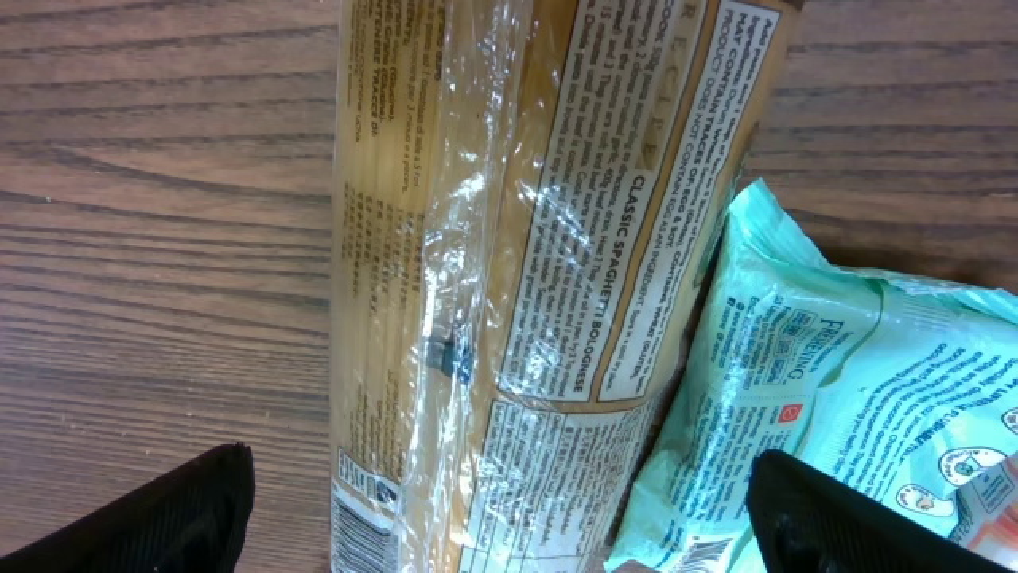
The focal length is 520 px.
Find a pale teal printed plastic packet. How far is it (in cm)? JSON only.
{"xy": [853, 366], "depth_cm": 10.8}
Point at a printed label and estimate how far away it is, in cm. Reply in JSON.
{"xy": [560, 456], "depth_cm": 11.2}
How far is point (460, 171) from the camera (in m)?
0.088
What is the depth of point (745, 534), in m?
0.139
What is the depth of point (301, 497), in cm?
18.0
